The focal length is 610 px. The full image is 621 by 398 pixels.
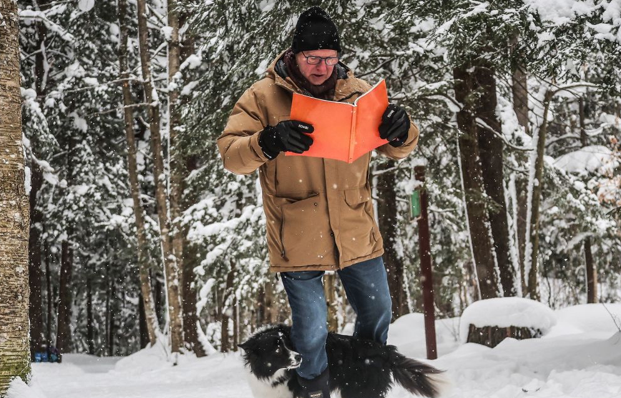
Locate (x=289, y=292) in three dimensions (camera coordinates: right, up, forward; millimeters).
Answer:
(-125, -570, 3680)

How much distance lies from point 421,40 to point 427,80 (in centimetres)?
79

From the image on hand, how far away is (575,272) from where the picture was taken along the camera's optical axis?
63.7ft

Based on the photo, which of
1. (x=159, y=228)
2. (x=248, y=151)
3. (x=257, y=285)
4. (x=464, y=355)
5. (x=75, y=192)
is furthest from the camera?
(x=75, y=192)

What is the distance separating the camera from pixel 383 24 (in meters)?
8.63

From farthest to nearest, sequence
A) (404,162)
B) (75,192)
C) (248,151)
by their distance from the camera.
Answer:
(75,192)
(404,162)
(248,151)

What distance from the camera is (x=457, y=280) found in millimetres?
16324

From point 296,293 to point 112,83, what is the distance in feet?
37.3

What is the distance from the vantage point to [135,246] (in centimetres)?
1795

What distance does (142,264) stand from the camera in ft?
45.9

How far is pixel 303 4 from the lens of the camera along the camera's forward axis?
7965 millimetres

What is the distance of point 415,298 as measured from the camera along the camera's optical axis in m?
22.0

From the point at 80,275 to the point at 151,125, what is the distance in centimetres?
1577

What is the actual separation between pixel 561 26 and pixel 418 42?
3.69m

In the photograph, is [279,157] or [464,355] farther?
[464,355]

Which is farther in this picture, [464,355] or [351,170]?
[464,355]

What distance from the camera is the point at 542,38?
5.32 m

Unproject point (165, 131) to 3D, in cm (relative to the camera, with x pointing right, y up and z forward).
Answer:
(-315, 146, 1375)

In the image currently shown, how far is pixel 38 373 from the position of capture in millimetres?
12608

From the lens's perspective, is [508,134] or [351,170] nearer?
[351,170]

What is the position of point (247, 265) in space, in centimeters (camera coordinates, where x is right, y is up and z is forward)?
(-119, -127, 1168)

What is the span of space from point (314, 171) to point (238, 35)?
6076 mm

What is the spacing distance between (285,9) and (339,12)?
3.05 feet
